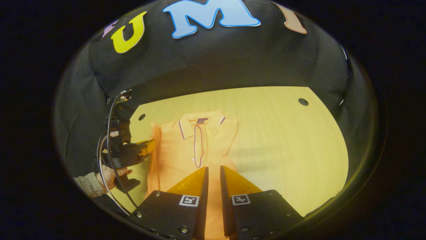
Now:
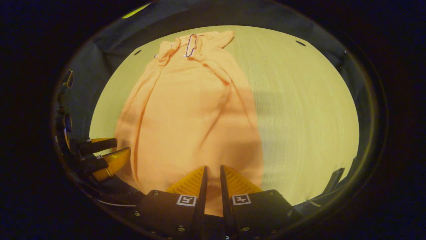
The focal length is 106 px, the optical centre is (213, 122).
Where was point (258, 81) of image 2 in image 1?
hidden
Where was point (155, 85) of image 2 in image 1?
hidden
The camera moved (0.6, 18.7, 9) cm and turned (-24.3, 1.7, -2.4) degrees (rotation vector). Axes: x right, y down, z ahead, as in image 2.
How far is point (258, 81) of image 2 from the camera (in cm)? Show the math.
Same point in image 1: hidden, so can't triangulate
Depth ≈ 16.2 cm
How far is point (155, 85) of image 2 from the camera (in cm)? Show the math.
Same point in image 1: hidden, so can't triangulate
Depth ≈ 20.0 cm
